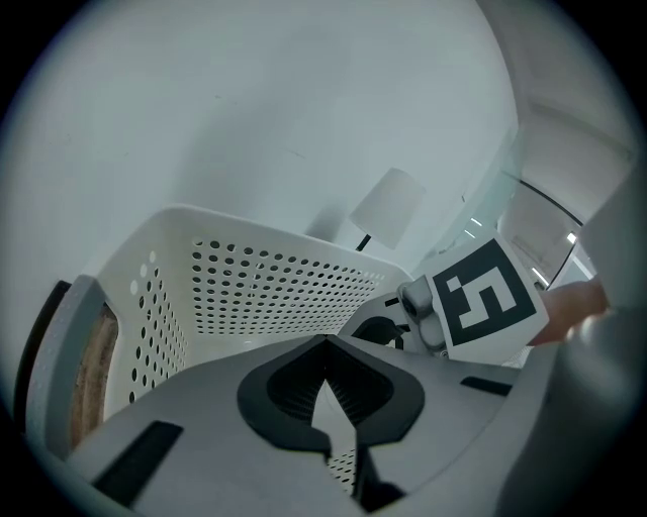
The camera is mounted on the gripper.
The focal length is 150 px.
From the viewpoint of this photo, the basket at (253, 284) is 167 mm away.
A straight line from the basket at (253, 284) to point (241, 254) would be 44 mm long.
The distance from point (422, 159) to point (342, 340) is 801 mm.
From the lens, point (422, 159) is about 541 mm away.
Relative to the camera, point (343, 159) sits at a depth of 470 mm.
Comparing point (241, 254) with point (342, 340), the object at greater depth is point (241, 254).
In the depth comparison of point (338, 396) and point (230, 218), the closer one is point (338, 396).
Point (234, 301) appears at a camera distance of 172 mm.
